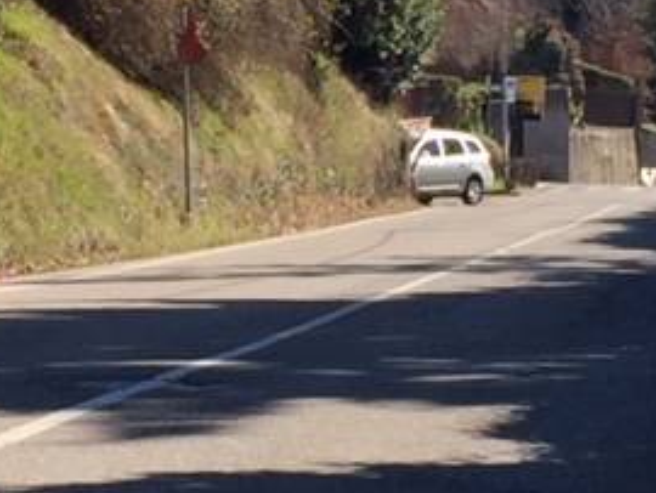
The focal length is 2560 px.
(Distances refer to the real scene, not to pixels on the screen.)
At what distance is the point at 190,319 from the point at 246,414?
263 inches

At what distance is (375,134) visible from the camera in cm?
5613

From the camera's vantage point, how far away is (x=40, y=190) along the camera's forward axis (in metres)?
34.6

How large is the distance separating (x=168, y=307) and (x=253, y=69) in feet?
88.3

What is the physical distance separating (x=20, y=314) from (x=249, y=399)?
263 inches

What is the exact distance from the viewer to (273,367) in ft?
57.4

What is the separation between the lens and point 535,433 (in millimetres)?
14571

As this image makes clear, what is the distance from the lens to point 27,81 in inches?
1505

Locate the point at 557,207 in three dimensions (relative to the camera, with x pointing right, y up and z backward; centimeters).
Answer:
(465, 79, -5222)

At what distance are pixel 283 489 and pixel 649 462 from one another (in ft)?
7.64

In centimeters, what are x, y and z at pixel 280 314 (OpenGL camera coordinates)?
(-41, -59, -2230)

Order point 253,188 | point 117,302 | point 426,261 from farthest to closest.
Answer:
point 253,188
point 426,261
point 117,302

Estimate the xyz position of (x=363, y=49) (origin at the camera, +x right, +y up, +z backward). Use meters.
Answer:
(0.77, 4.34, -56.65)

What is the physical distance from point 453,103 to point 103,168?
38.8 meters

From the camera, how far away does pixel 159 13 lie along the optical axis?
4326 cm

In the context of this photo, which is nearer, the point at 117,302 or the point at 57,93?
the point at 117,302

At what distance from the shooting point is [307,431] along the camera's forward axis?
14.3m

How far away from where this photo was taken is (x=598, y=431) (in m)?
14.8

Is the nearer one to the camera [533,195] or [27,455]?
[27,455]

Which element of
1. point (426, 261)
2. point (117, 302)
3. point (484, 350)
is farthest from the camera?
point (426, 261)

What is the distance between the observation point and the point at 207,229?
3959cm

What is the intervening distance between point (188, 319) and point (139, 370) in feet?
14.8

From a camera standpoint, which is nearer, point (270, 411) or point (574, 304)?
point (270, 411)
